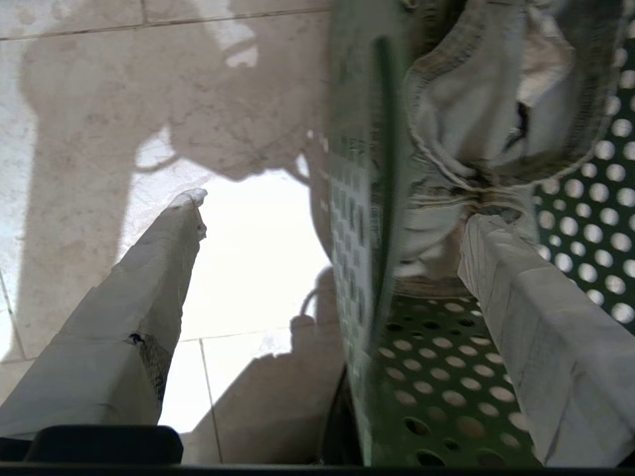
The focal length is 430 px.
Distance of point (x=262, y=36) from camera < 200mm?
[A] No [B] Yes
A
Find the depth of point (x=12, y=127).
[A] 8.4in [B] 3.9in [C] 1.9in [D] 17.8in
D
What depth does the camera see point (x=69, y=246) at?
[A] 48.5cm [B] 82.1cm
A
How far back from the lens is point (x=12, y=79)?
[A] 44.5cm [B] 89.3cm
A
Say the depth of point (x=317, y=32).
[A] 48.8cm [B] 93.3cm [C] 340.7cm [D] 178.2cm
A
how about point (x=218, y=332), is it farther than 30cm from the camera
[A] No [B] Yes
B
